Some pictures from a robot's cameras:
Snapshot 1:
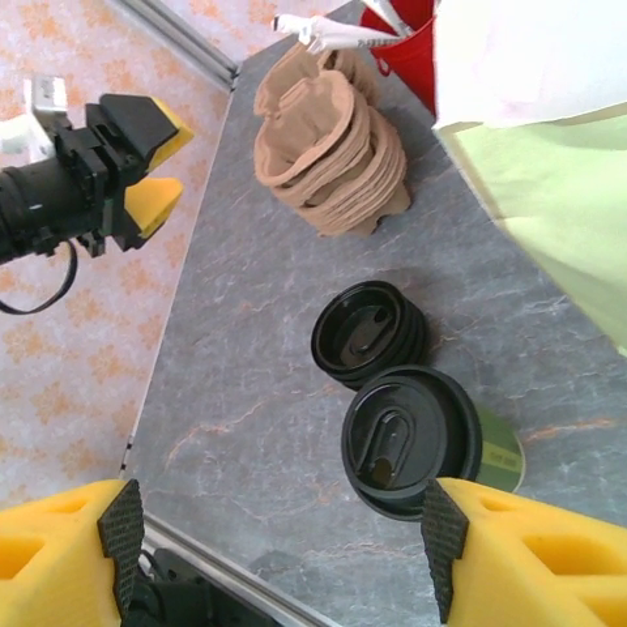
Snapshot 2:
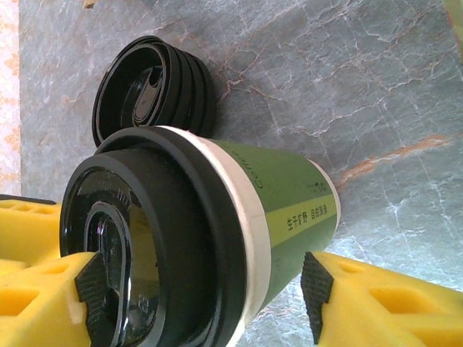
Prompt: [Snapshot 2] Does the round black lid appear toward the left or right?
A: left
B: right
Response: A

